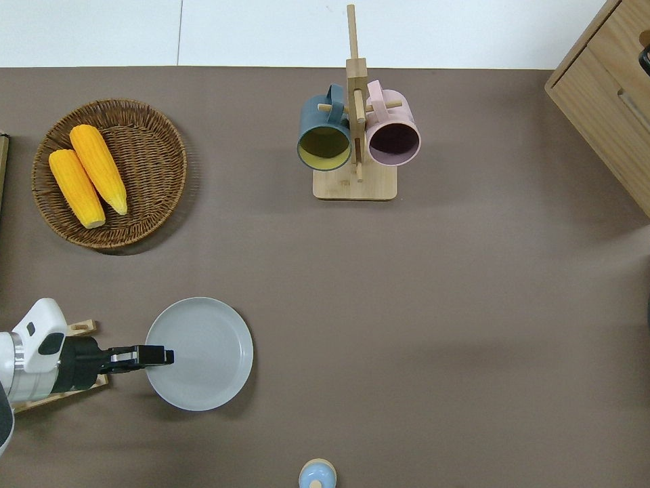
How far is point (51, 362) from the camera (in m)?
0.584
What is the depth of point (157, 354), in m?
0.726
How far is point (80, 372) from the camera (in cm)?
62.1
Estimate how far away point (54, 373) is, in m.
0.602
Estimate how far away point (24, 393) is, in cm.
57.0
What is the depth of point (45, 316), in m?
0.578
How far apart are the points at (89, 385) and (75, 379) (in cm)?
2.4
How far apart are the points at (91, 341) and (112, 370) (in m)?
0.053
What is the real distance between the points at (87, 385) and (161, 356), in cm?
11.3
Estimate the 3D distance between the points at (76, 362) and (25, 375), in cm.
6.0
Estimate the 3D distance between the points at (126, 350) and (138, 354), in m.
0.048
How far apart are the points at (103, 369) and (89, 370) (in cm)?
5.2
